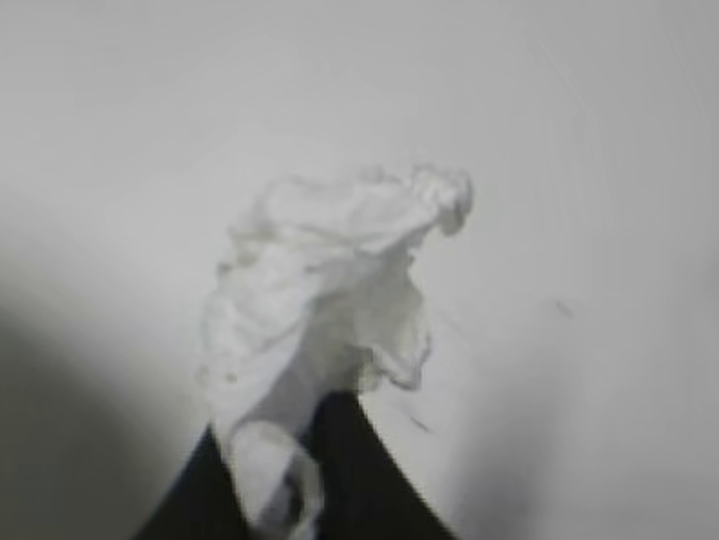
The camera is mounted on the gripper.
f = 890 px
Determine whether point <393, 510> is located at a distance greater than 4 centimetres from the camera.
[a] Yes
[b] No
a
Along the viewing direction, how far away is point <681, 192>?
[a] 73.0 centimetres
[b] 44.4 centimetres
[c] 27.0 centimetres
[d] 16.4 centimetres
c
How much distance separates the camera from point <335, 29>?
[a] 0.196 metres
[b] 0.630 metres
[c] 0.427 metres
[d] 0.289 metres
d
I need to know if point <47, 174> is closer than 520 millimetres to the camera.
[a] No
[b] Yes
b
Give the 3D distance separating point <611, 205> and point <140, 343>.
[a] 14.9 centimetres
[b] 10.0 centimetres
a
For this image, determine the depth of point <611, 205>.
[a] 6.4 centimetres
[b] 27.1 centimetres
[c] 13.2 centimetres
b
